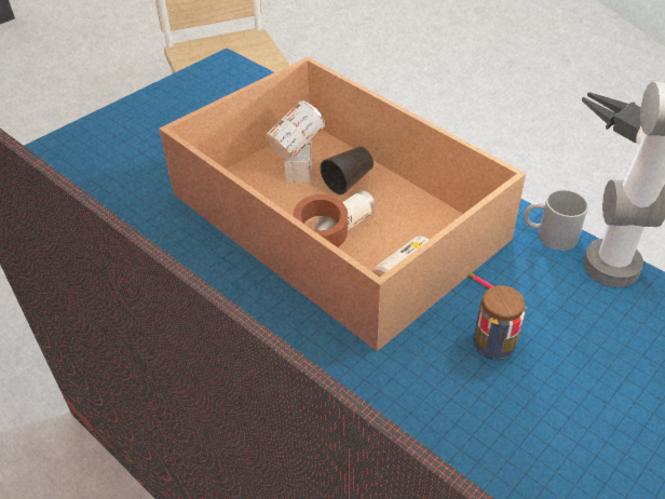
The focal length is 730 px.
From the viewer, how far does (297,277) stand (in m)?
1.345

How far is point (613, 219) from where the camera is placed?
1.261 metres

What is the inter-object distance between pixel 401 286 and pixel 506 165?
0.345 m

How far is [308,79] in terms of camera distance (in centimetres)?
167.7

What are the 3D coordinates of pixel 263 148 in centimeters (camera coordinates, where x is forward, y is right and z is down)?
(168.7, -15.8, -23.3)

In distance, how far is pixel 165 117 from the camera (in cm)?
178.7

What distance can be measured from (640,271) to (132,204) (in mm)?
1036

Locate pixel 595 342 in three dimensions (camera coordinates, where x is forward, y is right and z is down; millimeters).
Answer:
(1268, 466, 166)

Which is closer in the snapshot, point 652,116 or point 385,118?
point 652,116

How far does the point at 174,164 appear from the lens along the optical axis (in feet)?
4.905

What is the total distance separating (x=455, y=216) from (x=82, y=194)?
28.83 inches

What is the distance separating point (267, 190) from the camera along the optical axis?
1.578 metres

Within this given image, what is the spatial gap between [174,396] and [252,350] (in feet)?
1.497

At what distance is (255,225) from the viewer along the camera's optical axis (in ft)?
4.474

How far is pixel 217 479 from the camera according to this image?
1496 millimetres

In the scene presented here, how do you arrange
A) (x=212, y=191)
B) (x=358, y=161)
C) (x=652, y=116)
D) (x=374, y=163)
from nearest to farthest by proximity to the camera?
(x=652, y=116) → (x=212, y=191) → (x=358, y=161) → (x=374, y=163)

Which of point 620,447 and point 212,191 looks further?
point 212,191
